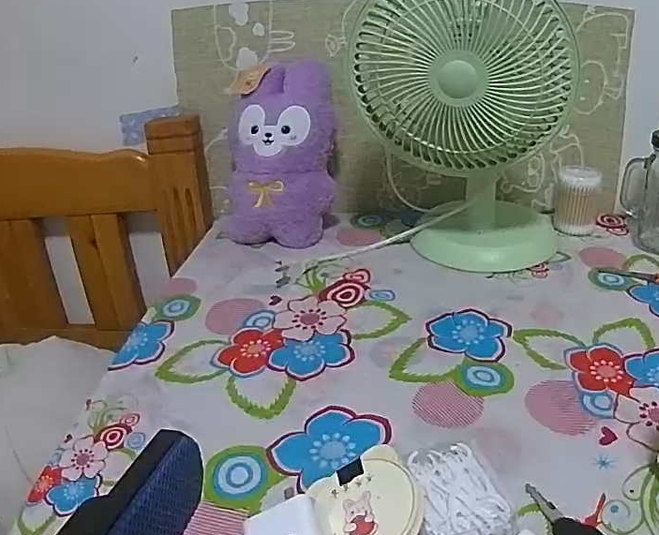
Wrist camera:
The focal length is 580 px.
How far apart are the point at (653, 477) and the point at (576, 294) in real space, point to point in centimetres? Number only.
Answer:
25.4
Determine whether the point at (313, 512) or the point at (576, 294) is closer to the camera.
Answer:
point at (313, 512)
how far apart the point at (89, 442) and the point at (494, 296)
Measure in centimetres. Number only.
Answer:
39.8
